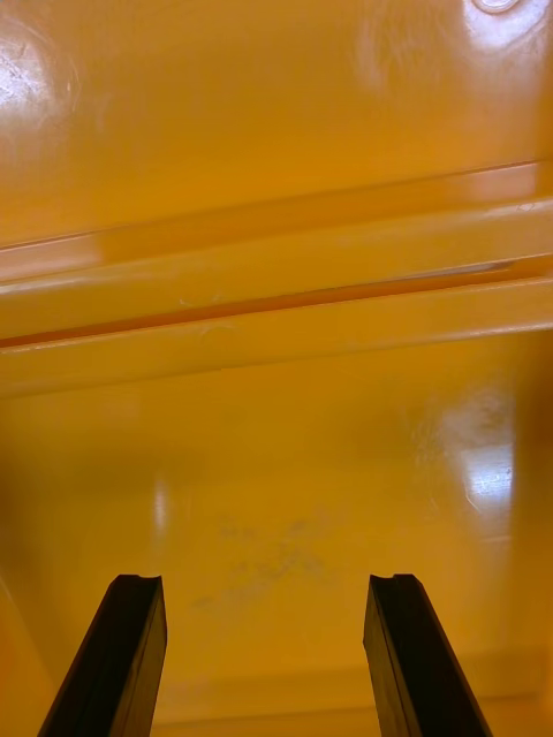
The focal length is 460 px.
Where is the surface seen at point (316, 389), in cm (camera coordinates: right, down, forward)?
(2.2, 1.0, 20.3)

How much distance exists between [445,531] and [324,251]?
0.18 meters

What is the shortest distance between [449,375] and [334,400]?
2.04 inches

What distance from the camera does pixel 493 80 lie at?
0.517 feet

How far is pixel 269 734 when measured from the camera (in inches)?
11.29

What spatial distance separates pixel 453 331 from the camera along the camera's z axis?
0.12m

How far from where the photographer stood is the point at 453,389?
203 mm

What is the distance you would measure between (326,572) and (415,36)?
0.24m

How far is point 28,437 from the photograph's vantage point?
0.21 m

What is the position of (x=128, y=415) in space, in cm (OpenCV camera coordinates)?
(-6.3, 2.1, 20.6)

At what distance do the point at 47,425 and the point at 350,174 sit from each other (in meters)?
0.17

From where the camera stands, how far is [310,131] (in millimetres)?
163

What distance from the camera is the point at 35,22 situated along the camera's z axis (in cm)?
14.9

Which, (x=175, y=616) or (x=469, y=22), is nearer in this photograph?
(x=469, y=22)

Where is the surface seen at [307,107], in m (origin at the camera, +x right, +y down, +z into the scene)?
(0.014, -0.092, 0.160)

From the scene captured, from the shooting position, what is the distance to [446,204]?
0.386 feet

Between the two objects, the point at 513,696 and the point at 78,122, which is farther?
the point at 513,696

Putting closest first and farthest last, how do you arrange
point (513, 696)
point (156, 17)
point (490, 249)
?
1. point (490, 249)
2. point (156, 17)
3. point (513, 696)

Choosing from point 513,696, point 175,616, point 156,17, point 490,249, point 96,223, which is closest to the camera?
point 490,249

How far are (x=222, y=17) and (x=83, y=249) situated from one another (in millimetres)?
90

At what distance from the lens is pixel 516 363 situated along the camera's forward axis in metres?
0.20

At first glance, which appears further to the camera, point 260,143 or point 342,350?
point 260,143

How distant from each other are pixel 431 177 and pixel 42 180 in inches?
5.72
